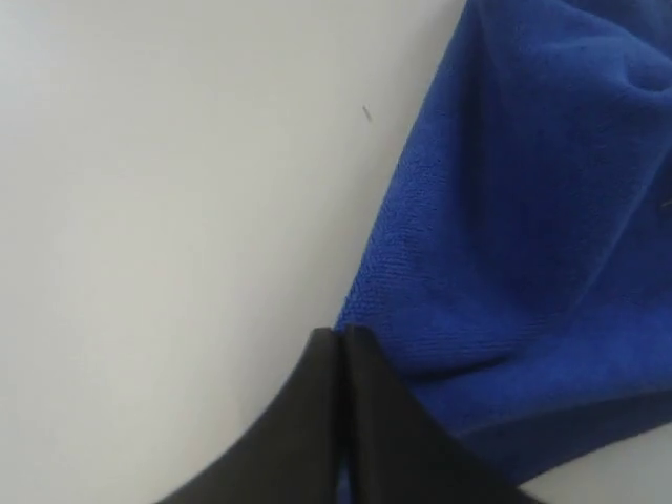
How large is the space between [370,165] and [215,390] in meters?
0.102

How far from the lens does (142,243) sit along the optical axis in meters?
0.195

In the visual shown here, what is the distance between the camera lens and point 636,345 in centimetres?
16.4

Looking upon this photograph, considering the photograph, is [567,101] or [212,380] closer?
[567,101]

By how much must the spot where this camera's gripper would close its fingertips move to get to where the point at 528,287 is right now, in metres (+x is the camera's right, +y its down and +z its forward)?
(0.059, -0.014, 0.042)

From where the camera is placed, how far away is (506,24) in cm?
15.9

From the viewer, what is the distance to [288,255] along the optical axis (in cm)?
19.6

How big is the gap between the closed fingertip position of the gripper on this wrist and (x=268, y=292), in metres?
0.080

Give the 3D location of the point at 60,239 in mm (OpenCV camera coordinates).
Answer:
(-102, 4, 193)

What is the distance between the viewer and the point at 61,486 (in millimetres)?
185

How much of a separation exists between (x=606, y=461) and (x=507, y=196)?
4.00 inches

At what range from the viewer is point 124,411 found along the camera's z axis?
188mm

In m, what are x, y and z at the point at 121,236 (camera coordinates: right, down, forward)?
(-0.080, 0.003, 0.195)

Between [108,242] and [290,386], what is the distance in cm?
13.2

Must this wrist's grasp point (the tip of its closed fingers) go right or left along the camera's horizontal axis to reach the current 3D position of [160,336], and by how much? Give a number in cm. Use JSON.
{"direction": "left", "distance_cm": 6.6}

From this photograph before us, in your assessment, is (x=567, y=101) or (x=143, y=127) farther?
(x=143, y=127)

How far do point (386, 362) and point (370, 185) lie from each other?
11.0 centimetres

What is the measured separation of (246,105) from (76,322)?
10.2 centimetres

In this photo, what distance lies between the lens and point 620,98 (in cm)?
14.5

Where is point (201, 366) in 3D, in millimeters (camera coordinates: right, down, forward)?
(-49, 51, 191)

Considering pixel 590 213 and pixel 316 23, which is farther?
pixel 316 23

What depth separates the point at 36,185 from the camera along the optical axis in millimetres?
195

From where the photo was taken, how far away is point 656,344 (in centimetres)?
16.5

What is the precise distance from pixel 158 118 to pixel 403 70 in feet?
0.318

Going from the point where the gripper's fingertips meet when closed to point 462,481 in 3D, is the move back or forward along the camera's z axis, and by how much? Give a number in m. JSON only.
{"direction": "back", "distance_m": 0.057}
